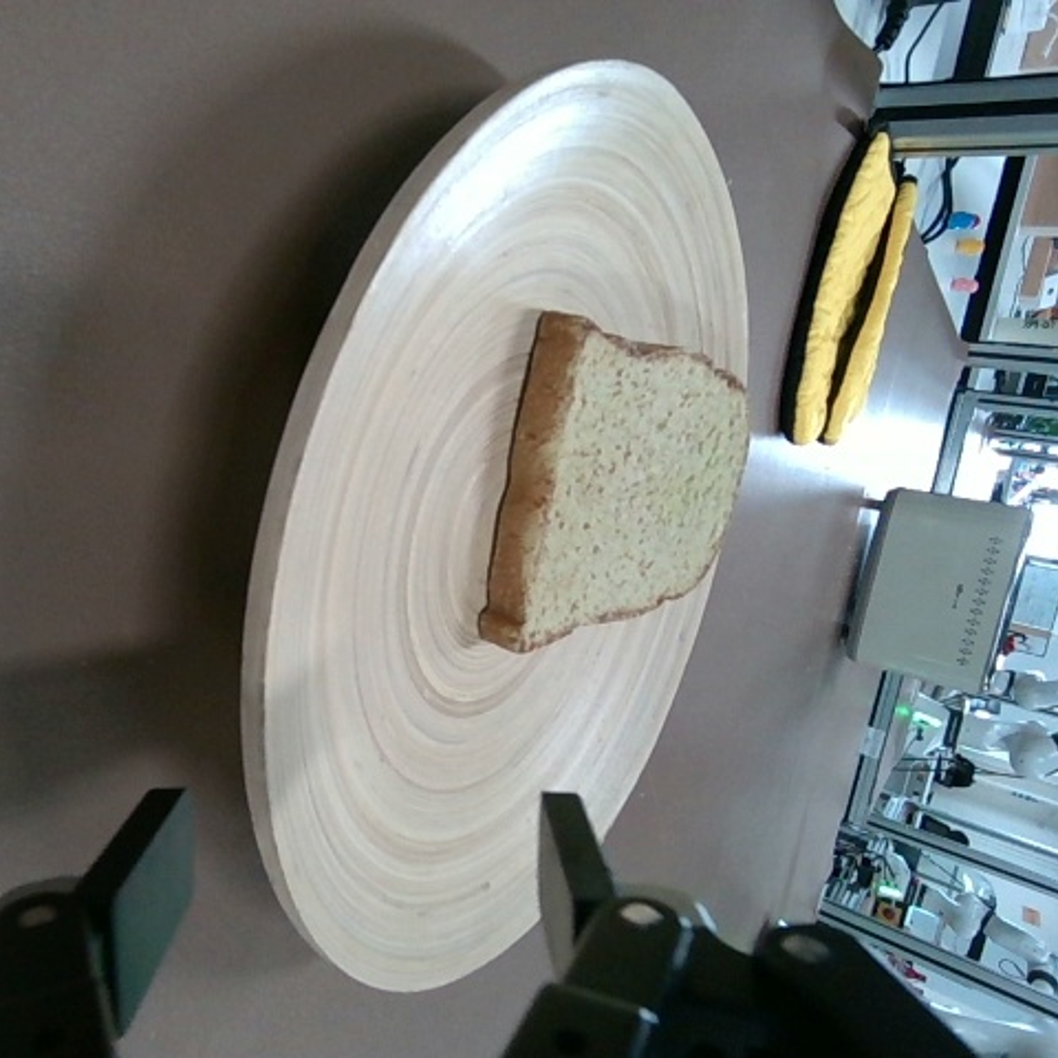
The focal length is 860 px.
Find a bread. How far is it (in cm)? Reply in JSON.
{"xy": [627, 457], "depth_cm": 31.9}
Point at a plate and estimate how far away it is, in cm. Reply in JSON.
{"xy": [406, 739], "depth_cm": 27.6}
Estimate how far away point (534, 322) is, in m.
0.283
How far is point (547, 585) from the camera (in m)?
0.303
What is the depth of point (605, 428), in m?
0.303
